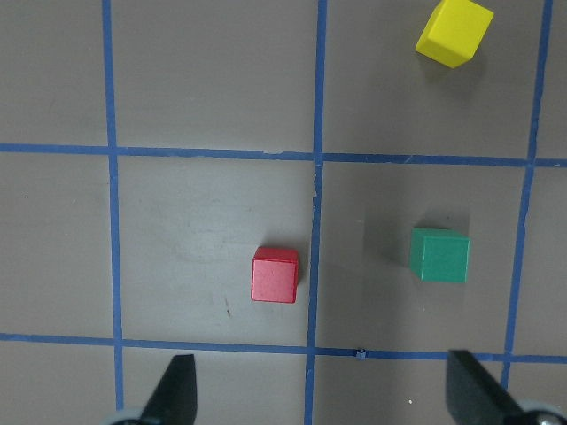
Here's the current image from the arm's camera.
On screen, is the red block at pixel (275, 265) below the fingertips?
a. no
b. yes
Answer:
a
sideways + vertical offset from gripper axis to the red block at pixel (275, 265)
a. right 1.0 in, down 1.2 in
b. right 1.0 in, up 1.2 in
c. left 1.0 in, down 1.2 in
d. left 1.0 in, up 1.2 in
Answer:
c
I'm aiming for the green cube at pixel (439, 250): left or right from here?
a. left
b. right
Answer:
b
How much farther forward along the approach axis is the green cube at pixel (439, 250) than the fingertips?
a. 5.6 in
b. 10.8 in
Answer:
b
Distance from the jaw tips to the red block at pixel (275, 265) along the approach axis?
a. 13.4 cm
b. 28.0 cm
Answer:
b
